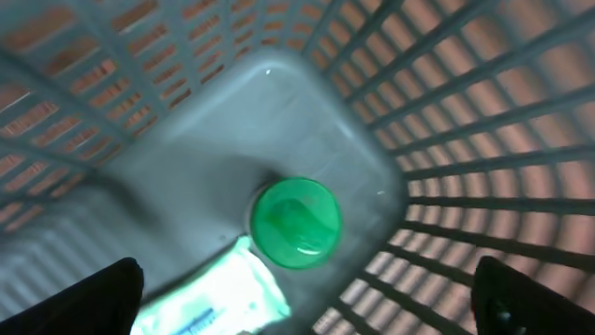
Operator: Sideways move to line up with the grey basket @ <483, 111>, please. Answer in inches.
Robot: right: 5.0 inches
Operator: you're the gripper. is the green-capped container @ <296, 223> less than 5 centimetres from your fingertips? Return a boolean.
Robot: false
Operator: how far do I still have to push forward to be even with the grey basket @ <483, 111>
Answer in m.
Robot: 0.132 metres
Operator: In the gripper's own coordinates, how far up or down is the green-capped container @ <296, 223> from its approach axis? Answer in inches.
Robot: down: 1.4 inches
